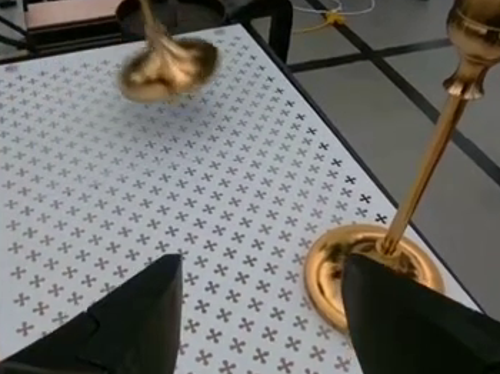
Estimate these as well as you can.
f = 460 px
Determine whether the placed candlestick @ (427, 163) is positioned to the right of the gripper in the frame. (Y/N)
Y.
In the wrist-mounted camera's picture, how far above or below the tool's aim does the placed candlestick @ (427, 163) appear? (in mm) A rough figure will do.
7mm up.
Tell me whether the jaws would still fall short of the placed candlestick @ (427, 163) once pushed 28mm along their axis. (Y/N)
Y.
